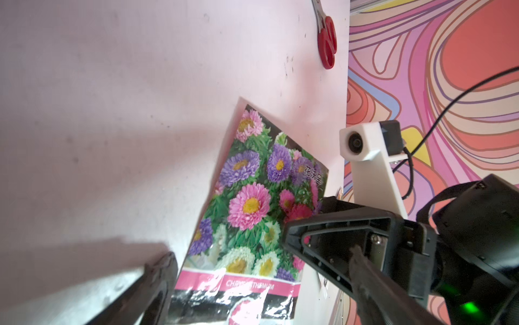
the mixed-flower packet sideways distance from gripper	Left 0.015 m
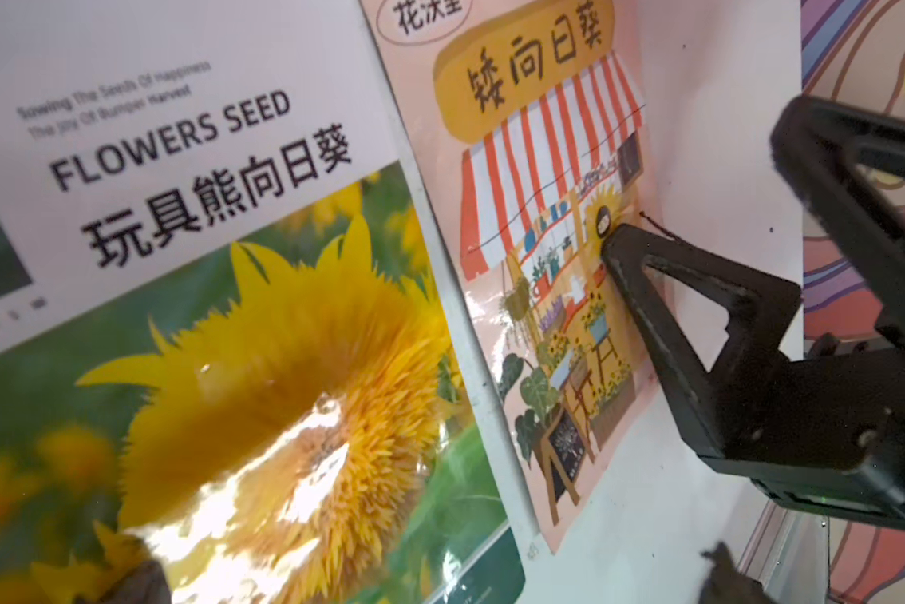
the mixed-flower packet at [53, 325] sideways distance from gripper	Left 0.059 m
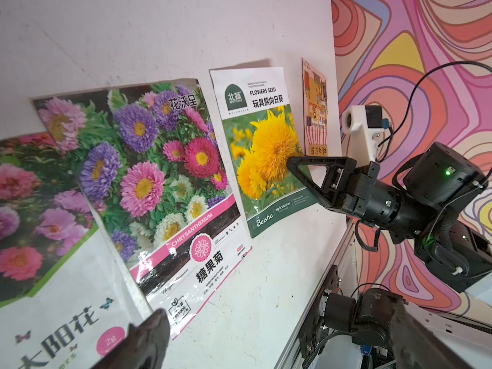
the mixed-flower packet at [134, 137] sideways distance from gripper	Left 0.098 m
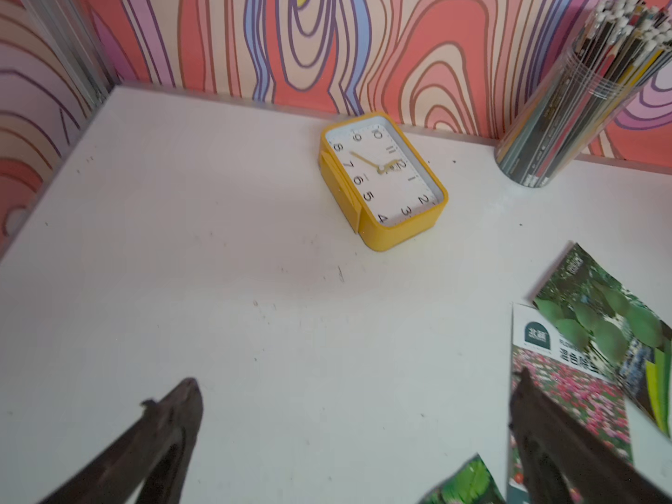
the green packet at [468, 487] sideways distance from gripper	Right 0.093 m
